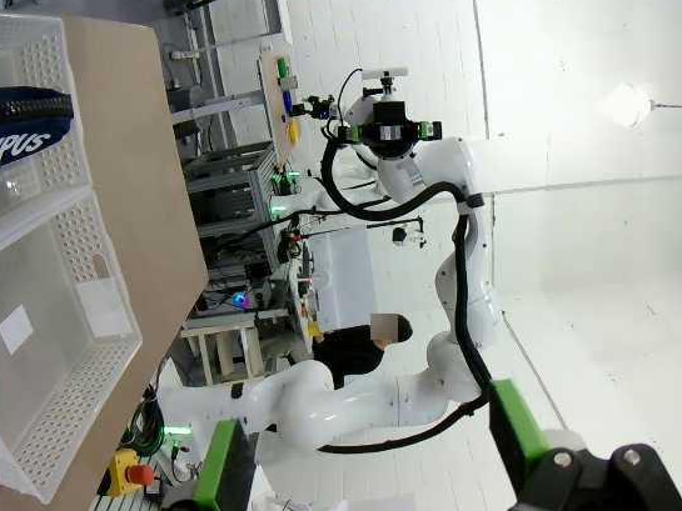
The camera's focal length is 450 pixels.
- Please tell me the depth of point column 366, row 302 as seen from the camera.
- Roughly 102.1 inches from the viewpoint.
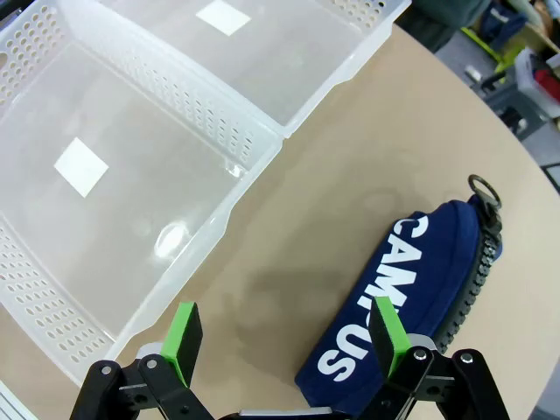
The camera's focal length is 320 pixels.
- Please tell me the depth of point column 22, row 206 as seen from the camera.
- Roughly 9.0 inches from the viewpoint.
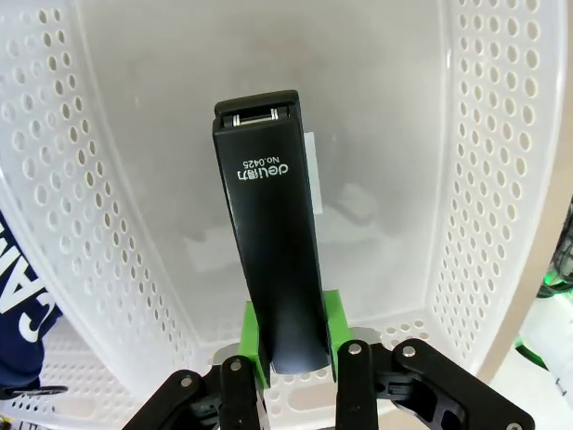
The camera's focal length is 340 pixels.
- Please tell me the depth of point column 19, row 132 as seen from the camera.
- Roughly 3.8 inches from the viewpoint.
